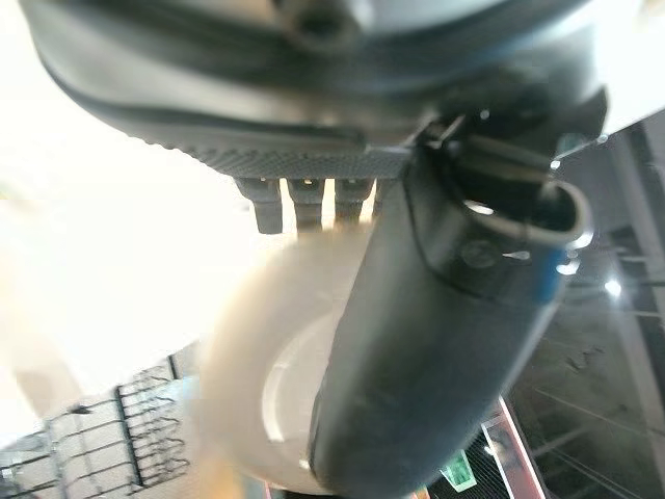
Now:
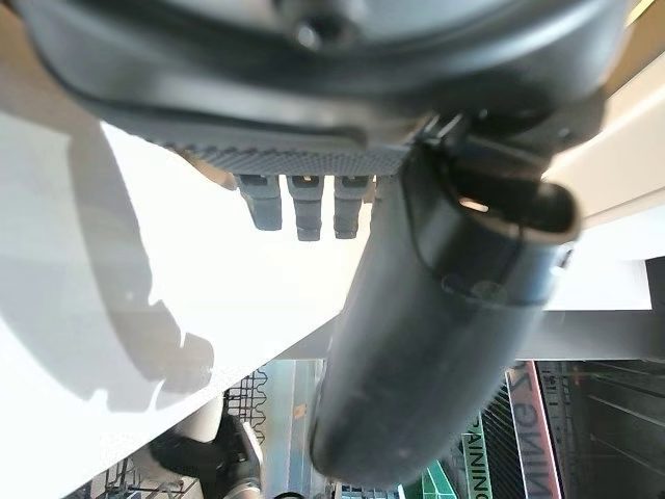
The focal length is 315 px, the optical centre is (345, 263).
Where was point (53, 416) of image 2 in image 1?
out of view
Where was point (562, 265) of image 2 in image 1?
on the gripper
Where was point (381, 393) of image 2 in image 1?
on the gripper
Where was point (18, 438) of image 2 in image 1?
out of view
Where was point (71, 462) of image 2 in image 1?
out of view
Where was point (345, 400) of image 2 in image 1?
on the gripper
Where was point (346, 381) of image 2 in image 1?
on the gripper
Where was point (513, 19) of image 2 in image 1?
on the gripper
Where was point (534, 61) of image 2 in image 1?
on the gripper
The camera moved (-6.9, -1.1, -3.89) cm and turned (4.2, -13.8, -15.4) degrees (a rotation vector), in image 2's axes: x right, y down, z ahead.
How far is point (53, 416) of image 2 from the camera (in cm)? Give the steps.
Same point in image 1: out of view, so can't triangulate
Depth: about 8.7 cm
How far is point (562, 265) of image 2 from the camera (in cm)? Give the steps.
Same point in image 1: it moves with the camera, so can't triangulate
Depth: about 5.4 cm
